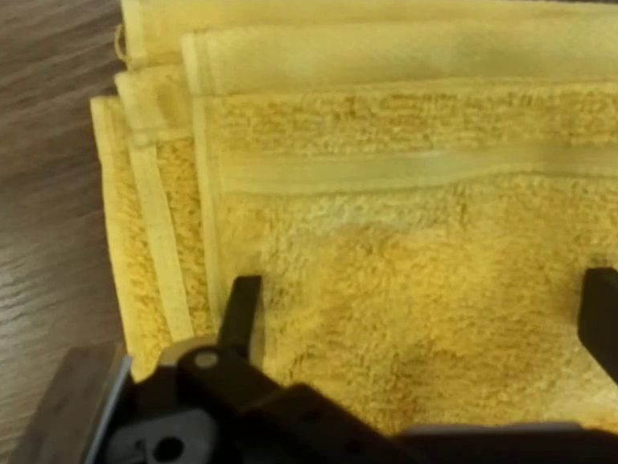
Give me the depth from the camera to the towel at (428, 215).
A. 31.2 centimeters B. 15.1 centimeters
B

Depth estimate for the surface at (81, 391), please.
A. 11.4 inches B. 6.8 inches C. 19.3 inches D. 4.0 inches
D

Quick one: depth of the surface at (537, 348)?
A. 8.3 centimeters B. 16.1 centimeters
B

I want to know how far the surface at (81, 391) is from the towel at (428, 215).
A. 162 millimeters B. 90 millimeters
B

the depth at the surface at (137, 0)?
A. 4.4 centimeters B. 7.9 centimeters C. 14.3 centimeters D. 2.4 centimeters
C

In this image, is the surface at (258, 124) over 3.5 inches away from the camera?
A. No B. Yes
B

